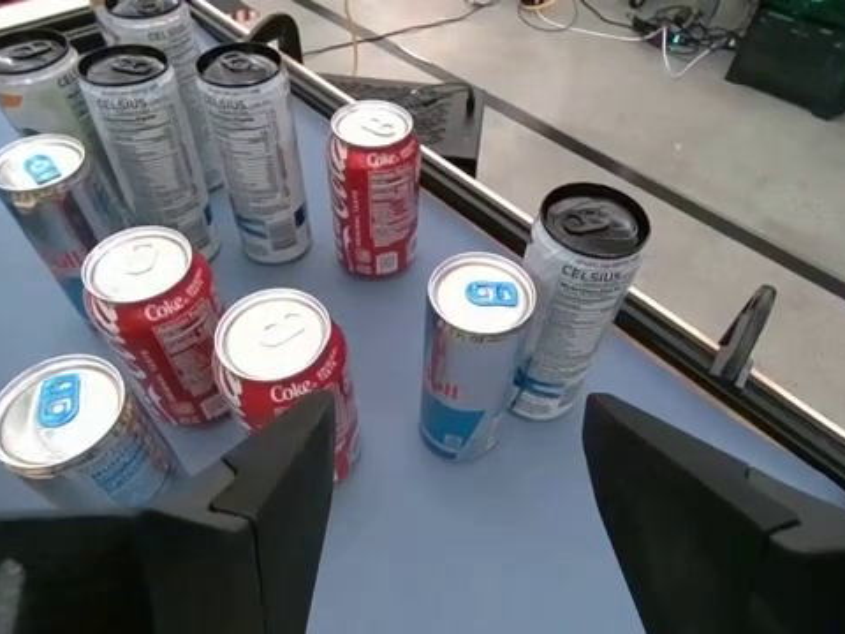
| distance from fingertips to the red cola can @ (279, 340) | 175mm |
| hand move to the blue can @ (55, 194) | Left 219mm, up 10mm, forward 226mm |
| gripper-frame up/down to the silver can @ (243, 78) | Up 72mm |
| the silver can @ (243, 78) side relative to gripper (left/right) | Left |
